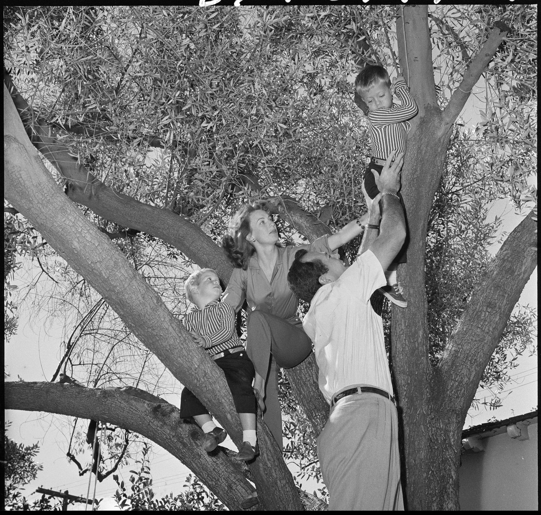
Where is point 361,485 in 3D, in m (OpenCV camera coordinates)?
(0.45, 1.14, 3.08)

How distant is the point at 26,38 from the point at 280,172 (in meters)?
2.62

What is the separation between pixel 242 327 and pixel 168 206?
1752mm

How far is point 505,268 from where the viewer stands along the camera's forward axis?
16.6ft

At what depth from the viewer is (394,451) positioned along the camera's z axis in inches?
126

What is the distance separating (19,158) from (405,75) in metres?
3.24

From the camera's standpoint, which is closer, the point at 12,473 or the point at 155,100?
the point at 155,100

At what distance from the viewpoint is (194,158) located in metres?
5.86

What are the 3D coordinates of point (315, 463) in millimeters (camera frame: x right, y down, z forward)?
(560, 2583, 7734)

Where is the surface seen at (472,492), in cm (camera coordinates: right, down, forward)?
(301, 350, 922)

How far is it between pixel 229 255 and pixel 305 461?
3626 millimetres

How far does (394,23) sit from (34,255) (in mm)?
4061

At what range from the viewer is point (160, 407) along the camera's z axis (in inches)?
200

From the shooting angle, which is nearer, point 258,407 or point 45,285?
point 258,407

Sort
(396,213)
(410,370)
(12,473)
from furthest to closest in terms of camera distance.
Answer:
(12,473) > (410,370) > (396,213)

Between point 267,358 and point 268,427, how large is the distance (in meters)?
0.57

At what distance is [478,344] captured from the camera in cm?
512

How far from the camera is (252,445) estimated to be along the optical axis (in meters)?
4.24

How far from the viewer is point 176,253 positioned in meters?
7.57

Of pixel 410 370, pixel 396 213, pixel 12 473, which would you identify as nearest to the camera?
pixel 396 213

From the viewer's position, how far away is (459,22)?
553 cm

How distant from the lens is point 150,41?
5.16 m

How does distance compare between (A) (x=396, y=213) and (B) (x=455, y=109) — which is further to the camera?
(B) (x=455, y=109)
